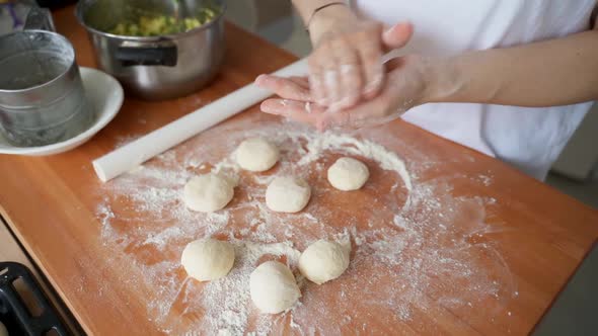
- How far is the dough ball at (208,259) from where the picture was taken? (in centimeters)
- 76.1cm
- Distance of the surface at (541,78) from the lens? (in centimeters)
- 79.0cm
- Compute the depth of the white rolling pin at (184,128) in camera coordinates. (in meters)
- 0.931m
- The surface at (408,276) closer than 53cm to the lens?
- No
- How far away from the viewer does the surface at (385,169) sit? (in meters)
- 0.908m
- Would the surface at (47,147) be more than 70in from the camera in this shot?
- No
